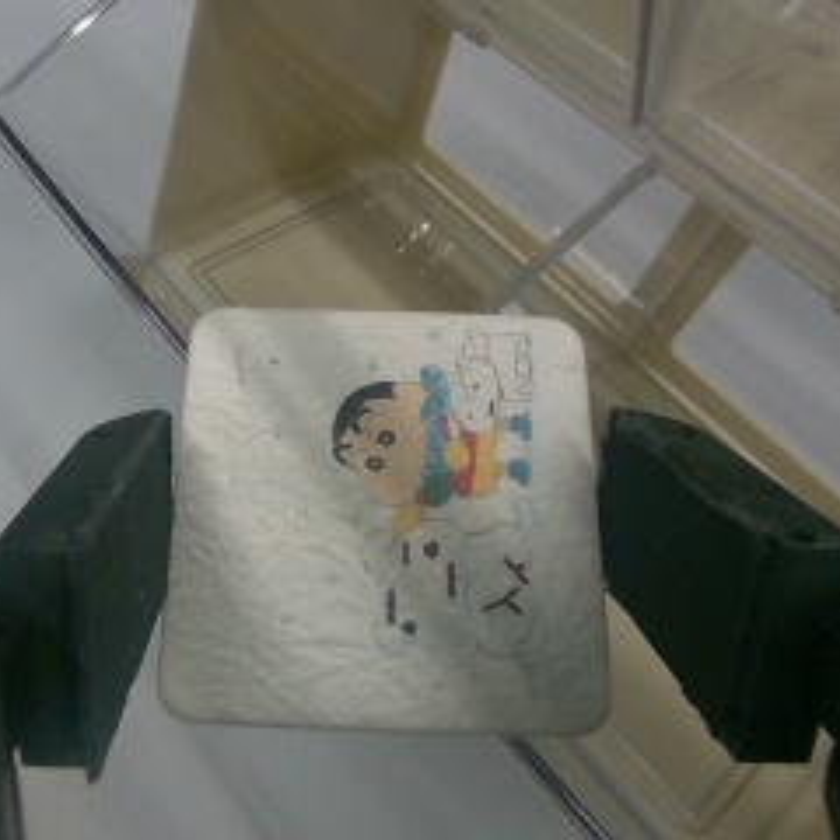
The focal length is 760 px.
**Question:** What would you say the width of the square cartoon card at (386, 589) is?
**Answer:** 4.9 cm

